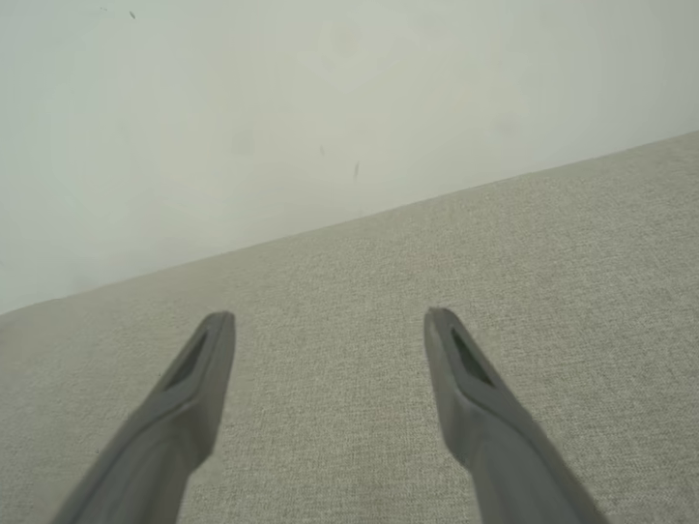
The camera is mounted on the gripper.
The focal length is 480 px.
Input: Find the real distance, not the image one, between pixel column 371, row 325 and pixel column 641, row 81. Use metres.
Output: 0.458 m
Input: camera distance: pixel column 593, row 251 less than pixel column 257, row 450? Return a boolean.
Output: false
Input: Give me the depth of pixel column 389, row 368. Use metres.
Output: 0.249 m
Input: Estimate the camera's range to pixel column 561, row 401. Use metres.
Output: 0.199 m
Input: What is the direct line distance between pixel column 287, row 92 and pixel column 561, row 401 in metres?
Output: 0.496 m
